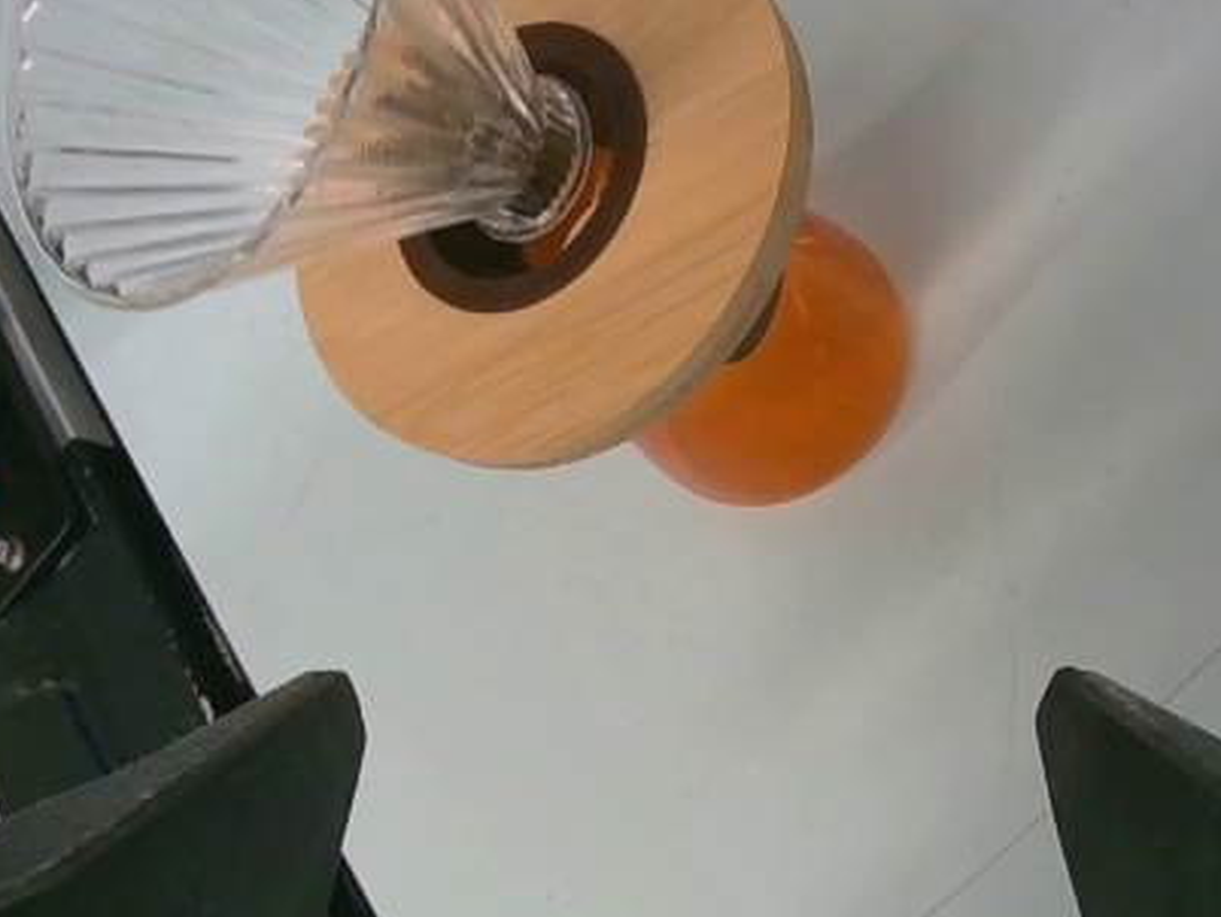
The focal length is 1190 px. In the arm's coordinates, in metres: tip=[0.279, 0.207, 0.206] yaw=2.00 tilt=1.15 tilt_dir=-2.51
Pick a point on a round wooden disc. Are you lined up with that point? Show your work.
Round wooden disc: pixel (554, 381)
Going straight down, the gripper lands at: (1012, 762)
Offset right in the image ~ -0.054 m
Offset up in the image ~ 0.069 m
Image right, in the arm's axes = (cos(yaw), sin(yaw)) = (cos(2.00), sin(2.00)) = (-0.416, 0.909)
Image up, in the arm's axes = (-sin(yaw), cos(yaw)) = (-0.909, -0.416)
Move = offset right * image right + offset up * image up = -0.054 * (-0.416, 0.909) + 0.069 * (-0.909, -0.416) = (-0.040, -0.078) m
New position = tip + move = (0.279, 0.207) + (-0.040, -0.078) = (0.239, 0.129) m
Distance to move = sqrt((-0.040)**2 + (-0.078)**2) = 0.088 m
Lined up (within 0.02 m)? 0.088 >= 0.02, so no
